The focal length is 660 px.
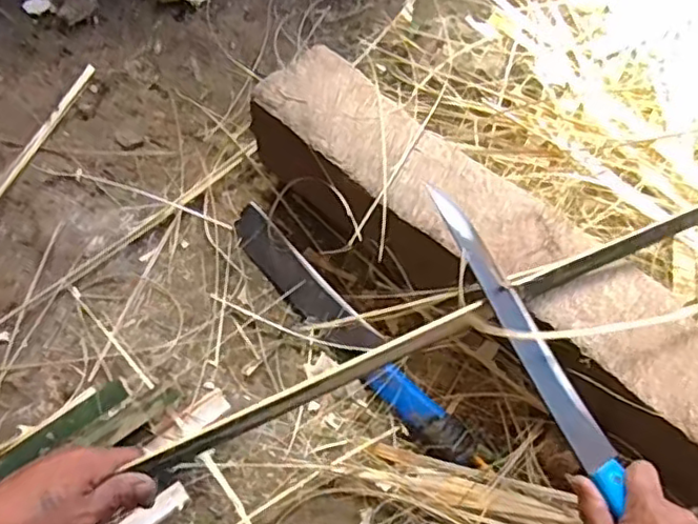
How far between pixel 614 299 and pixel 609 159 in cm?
20.3

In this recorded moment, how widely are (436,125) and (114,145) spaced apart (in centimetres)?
39.4

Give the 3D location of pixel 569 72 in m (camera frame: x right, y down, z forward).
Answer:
(0.280, -0.241, 0.841)

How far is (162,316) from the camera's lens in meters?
0.722

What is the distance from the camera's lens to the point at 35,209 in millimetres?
754

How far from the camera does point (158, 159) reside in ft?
2.660

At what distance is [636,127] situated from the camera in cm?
79.1

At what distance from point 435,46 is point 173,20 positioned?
36.5 cm

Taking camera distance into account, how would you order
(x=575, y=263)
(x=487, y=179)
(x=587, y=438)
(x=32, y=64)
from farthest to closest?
(x=32, y=64) > (x=487, y=179) > (x=575, y=263) > (x=587, y=438)

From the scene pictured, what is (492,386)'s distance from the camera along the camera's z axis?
683 mm

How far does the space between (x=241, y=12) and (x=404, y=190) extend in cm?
43.5

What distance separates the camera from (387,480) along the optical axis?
2.072 ft

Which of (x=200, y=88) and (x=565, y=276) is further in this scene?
(x=200, y=88)

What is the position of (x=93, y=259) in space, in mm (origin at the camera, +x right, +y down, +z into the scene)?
(-282, -3, 728)

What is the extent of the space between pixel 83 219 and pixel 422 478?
0.467 metres

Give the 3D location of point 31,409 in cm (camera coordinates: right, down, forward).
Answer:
(-31.6, 14.7, 65.8)

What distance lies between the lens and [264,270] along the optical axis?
2.460 ft

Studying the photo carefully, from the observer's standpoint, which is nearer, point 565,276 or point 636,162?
point 565,276

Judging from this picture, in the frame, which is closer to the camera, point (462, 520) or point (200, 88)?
point (462, 520)

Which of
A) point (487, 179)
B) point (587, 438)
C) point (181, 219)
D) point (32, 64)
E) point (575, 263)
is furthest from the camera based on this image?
point (32, 64)

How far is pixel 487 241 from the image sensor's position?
0.613 metres

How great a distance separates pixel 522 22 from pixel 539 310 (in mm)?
473

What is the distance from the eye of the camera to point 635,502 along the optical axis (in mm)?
472
